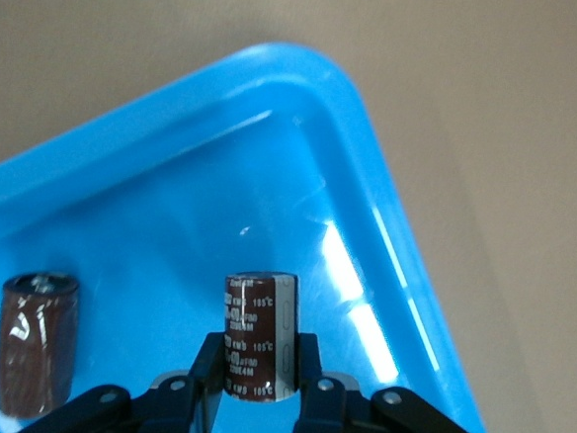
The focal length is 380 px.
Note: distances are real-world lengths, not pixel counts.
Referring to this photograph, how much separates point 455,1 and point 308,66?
0.087m

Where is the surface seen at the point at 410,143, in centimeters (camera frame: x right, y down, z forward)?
(5.9, -3.5, 18.8)

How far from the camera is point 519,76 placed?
7.31 inches

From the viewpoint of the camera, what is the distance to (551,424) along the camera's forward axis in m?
0.223

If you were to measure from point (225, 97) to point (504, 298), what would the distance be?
0.581 ft

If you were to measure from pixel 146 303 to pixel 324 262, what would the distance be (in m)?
0.090

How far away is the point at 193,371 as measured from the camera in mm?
127

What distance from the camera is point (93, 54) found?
171 millimetres

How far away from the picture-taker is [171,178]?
0.177 m

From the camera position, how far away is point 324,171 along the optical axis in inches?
7.04

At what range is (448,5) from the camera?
0.178 metres

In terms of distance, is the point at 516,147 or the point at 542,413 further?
the point at 542,413

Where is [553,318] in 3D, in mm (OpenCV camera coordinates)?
(147, 57, 210)

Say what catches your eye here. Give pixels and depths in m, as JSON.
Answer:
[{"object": "tray floor", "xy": [163, 212], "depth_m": 0.179}, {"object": "upright brown electrolytic capacitor", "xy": [260, 334], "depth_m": 0.141}]

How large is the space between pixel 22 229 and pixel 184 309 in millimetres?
84

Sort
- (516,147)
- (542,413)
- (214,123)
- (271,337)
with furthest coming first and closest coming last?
(542,413) → (516,147) → (214,123) → (271,337)

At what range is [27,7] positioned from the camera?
6.54 inches

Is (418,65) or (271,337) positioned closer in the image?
(271,337)
